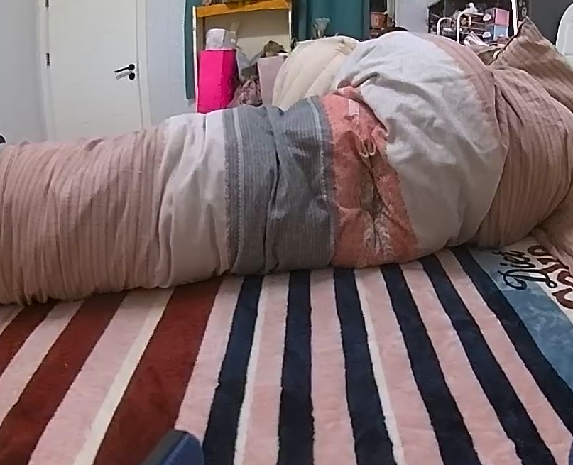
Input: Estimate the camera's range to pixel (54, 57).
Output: approx. 291.2 centimetres
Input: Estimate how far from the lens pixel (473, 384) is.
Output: approx. 38.8 centimetres
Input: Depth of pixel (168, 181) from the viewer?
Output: approx. 59.5 centimetres
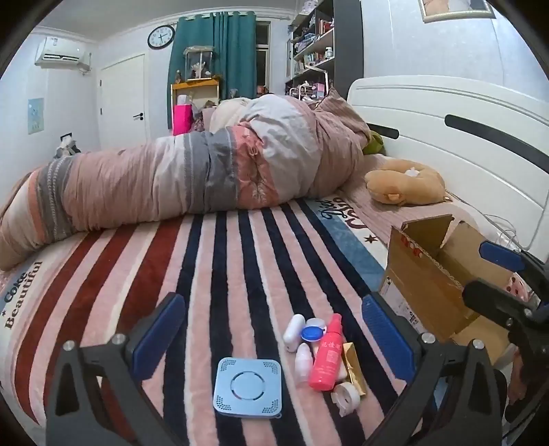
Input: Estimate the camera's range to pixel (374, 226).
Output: approx. 54.5 centimetres
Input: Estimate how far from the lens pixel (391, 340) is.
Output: approx. 7.2 centimetres
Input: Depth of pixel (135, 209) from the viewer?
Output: approx. 49.8 centimetres
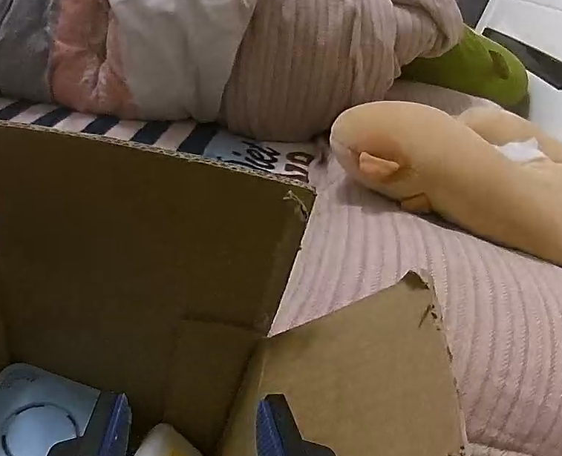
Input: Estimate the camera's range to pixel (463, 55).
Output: approx. 67.1 centimetres
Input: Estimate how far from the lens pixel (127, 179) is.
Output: approx. 15.0 centimetres
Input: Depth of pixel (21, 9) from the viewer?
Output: approx. 48.9 centimetres
